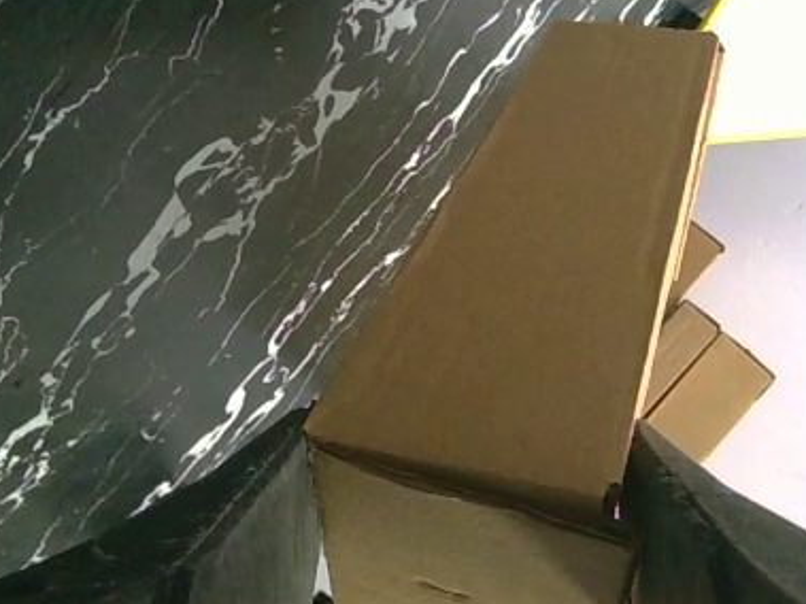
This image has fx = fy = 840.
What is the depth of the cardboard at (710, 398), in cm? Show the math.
True size ≈ 5.0 cm
Edges: (682, 373), (737, 421)
Size in the image = √((737 − 682)² + (421 − 373)²) = 73 px
Distance from the camera = focal length × true size ÷ size in the image = 840 × 5.0 ÷ 73 = 57.5 cm
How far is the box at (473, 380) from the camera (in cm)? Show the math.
True size ≈ 4.8 cm
Edges: (345, 359), (643, 409)
Size in the image = √((643 − 345)² + (409 − 359)²) = 302 px
Distance from the camera = focal length × true size ÷ size in the image = 840 × 4.8 ÷ 302 = 13.4 cm
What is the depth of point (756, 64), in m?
0.57
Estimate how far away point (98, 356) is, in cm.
25.5
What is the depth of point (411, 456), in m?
0.12
